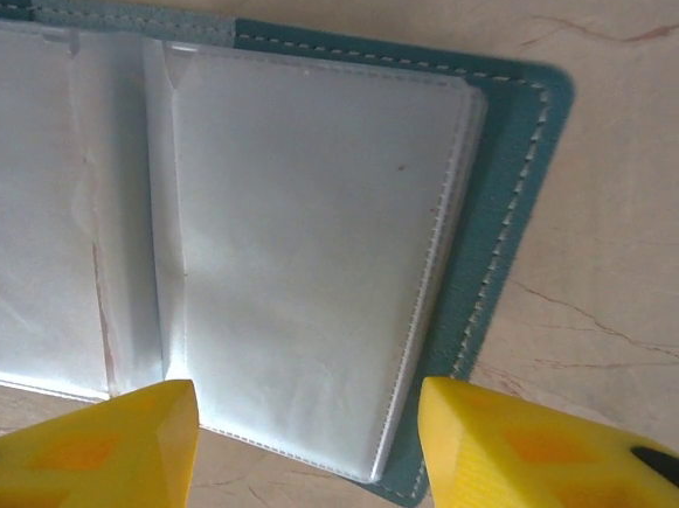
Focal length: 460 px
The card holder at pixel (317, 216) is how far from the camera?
10.0 centimetres
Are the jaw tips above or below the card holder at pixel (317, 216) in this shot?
below
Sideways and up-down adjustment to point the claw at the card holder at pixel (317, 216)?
right: 0.2 centimetres, up: 3.1 centimetres
